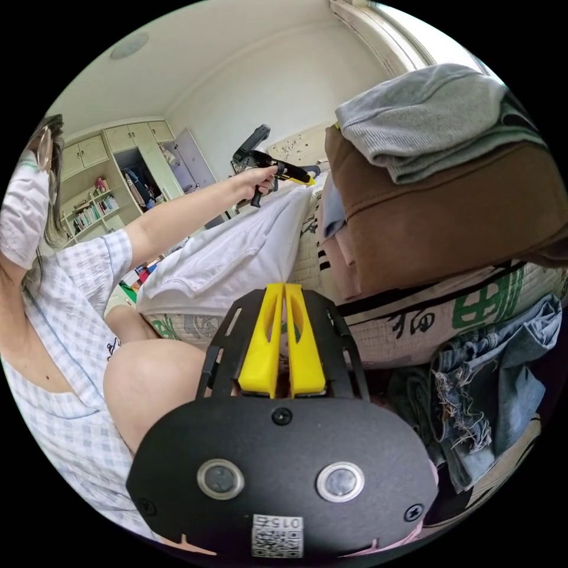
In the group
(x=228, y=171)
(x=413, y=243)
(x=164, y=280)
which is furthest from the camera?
(x=228, y=171)

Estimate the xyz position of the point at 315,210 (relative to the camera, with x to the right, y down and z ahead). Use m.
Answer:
(0.072, -0.179, 0.359)

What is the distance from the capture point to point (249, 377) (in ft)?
0.198

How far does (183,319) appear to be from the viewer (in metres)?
0.406

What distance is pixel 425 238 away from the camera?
0.096 metres

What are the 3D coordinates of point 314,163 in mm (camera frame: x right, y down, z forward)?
(446, -1827, 2032)

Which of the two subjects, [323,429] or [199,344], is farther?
[199,344]

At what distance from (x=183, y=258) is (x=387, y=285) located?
1.728 ft

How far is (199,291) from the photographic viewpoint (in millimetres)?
316

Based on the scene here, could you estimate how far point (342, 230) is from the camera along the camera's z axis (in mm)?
193

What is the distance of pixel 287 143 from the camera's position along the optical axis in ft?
6.552

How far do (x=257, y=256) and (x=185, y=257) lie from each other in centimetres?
32.4

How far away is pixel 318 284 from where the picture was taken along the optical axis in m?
0.237

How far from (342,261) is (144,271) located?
119.14 inches

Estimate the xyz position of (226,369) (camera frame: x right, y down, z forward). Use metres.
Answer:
(-0.024, 0.035, 0.063)

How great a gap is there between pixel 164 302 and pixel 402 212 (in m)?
0.538

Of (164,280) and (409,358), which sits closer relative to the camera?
(409,358)

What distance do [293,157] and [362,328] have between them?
9.053 feet

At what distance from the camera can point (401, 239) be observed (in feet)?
0.352

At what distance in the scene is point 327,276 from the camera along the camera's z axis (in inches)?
8.91

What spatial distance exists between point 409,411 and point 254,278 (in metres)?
0.419

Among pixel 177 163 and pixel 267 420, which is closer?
pixel 267 420

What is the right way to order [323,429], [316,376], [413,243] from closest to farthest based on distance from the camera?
[323,429] < [316,376] < [413,243]
